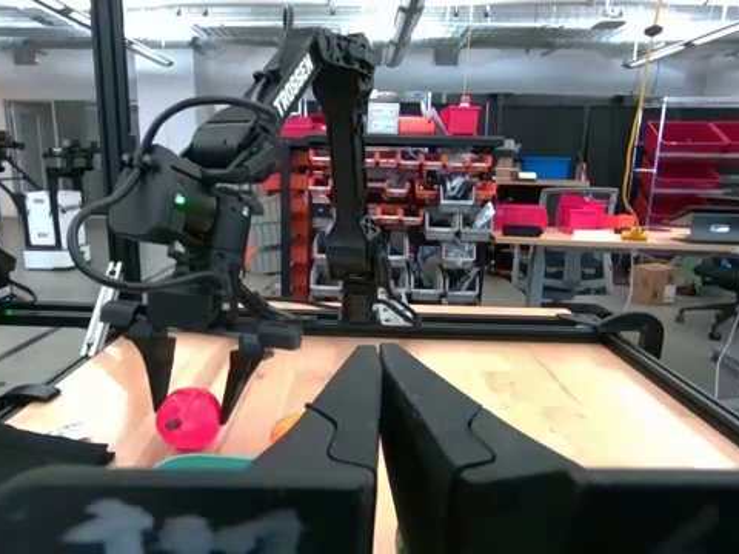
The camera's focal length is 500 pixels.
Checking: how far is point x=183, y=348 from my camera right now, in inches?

27.1 inches.

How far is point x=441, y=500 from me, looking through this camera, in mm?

64 millimeters.

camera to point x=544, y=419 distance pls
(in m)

0.532 meters.

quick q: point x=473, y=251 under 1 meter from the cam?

No.

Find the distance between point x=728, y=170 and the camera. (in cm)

385.2 centimeters.

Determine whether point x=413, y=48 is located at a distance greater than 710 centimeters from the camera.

No.

